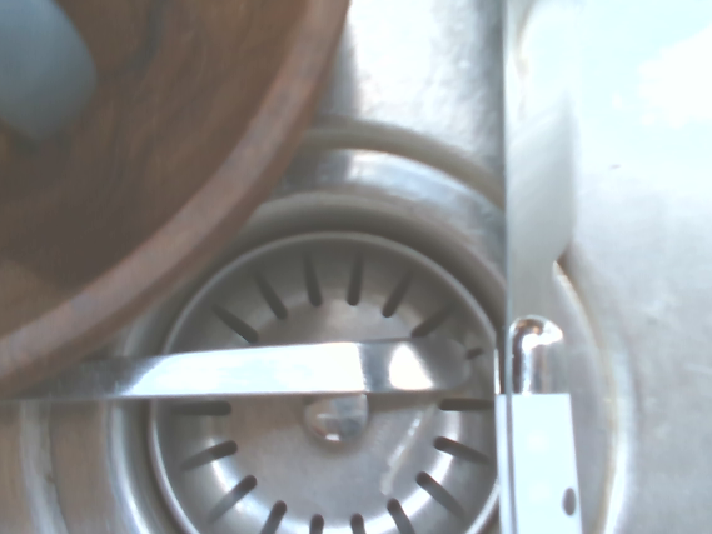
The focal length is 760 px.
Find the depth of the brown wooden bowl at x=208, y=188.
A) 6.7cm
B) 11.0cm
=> B
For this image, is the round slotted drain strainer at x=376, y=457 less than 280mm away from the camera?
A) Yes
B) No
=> A
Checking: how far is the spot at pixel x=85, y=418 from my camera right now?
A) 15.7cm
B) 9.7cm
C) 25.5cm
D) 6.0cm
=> A
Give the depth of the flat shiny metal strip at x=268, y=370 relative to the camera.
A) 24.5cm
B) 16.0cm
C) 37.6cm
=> B
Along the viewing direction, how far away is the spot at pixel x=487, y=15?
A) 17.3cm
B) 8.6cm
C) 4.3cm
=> A
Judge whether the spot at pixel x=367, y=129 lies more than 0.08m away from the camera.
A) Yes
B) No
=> A
